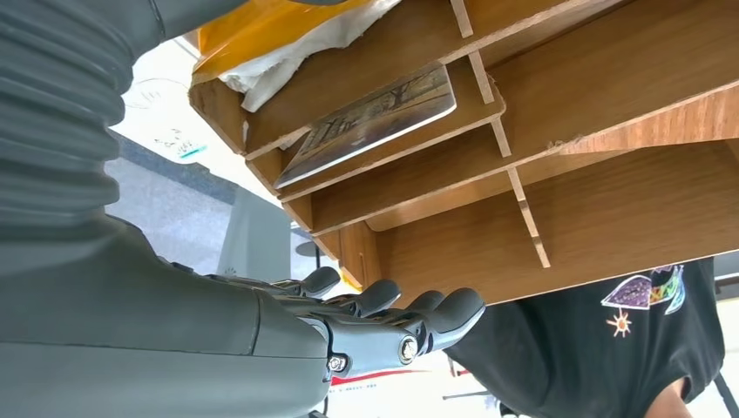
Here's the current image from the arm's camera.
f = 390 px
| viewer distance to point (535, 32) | 16.6 cm |
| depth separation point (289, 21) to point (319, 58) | 2.5 cm |
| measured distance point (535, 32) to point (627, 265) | 12.0 cm |
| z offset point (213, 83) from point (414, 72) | 2.7 cm |
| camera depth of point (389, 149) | 15.8 cm |
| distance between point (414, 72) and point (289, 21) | 4.9 cm |
